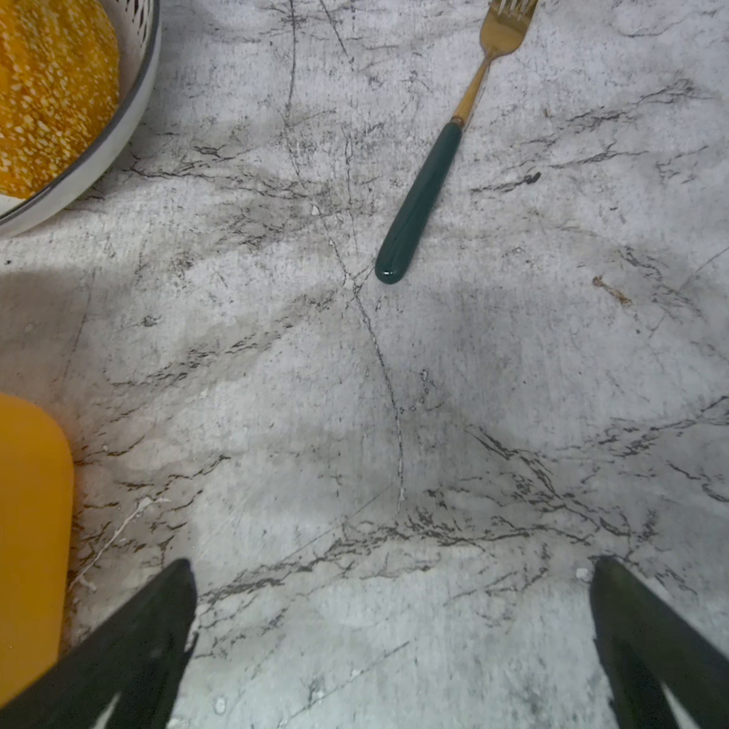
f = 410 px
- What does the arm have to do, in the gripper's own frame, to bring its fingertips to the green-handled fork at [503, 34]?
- right: 5.8 centimetres, up: 13.5 centimetres, forward: 21.4 centimetres
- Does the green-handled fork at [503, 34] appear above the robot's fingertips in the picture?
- yes
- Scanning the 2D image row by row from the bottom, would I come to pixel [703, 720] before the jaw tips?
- yes
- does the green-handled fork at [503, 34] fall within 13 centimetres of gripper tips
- no
